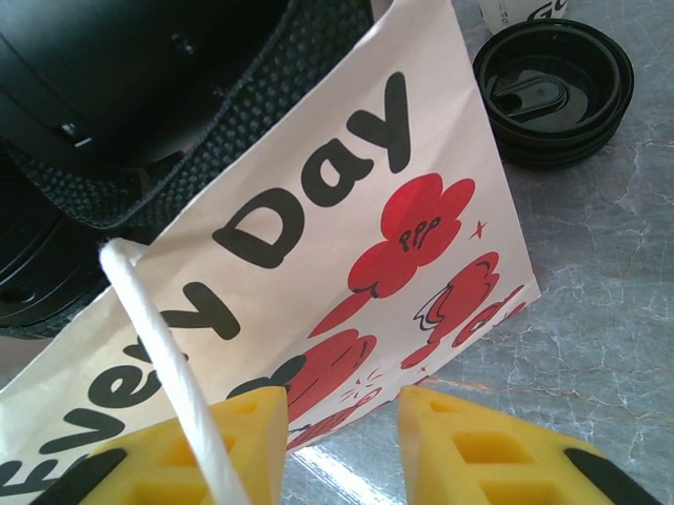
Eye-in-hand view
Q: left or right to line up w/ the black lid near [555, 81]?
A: Right, judging by the image.
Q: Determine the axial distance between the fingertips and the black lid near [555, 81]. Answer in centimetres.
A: 21.5cm.
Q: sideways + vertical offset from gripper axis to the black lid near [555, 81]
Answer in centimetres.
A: You'd move 13.8cm right and 5.5cm up.
